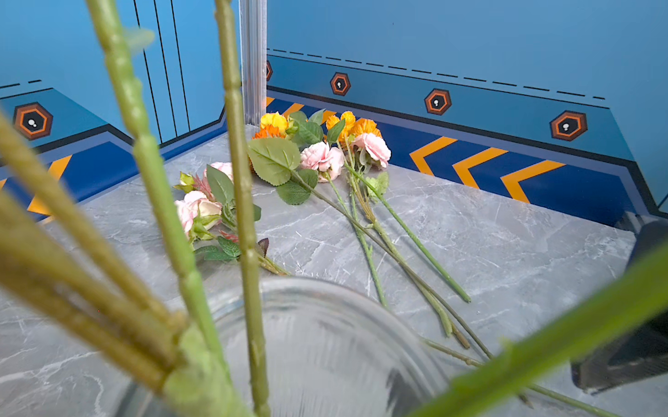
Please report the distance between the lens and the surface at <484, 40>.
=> That's 543 mm.
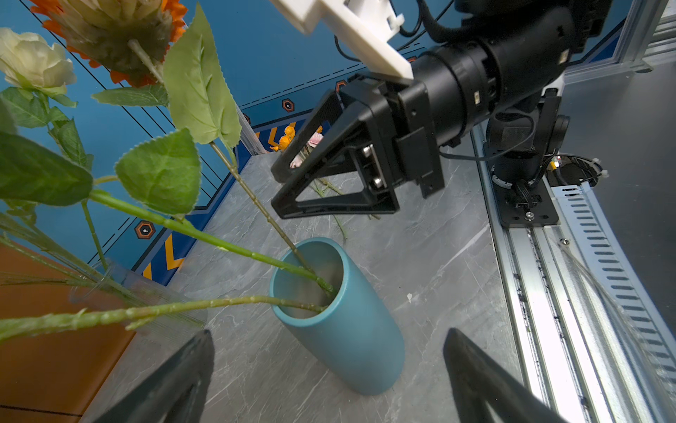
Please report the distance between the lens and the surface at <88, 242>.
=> That's 506 mm.
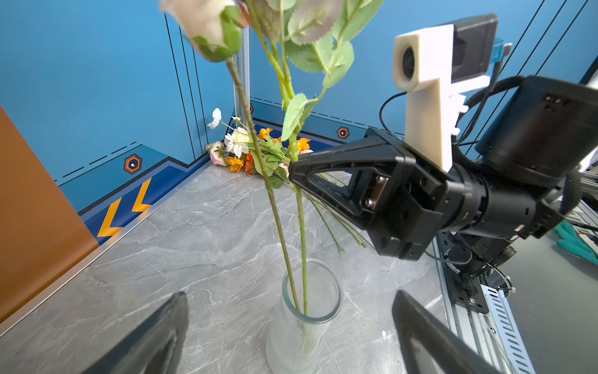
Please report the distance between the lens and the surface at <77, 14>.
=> That's 343 mm.
